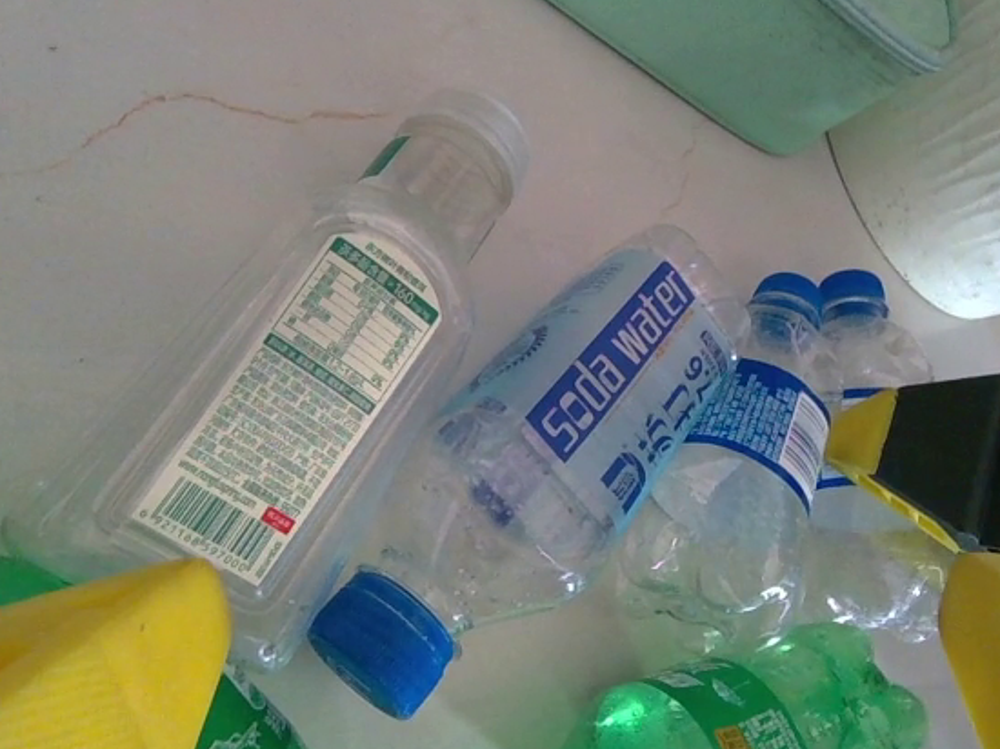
Input: Quick check: is the hand left or right of the blue-labelled bottle at pixel x=515, y=497 in the frame?
Output: right
Input: which direction does the green bottle at pixel x=810, y=700 need to be dragged to reach the white label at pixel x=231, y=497, right or left?
Output: left
Input: If you start at the blue-labelled bottle at pixel x=515, y=497 and move toward the green bottle at pixel x=810, y=700 in the picture, do you go down or up?
Output: down
Input: Would the gripper's fingertips stop short of the green bottle at pixel x=810, y=700 on a forward move of 14 cm? Yes or no?
Output: No
Input: If someone dragged the green bottle at pixel x=810, y=700 to the white label, would that drag bring the object closer to the camera or farther from it?
Output: closer
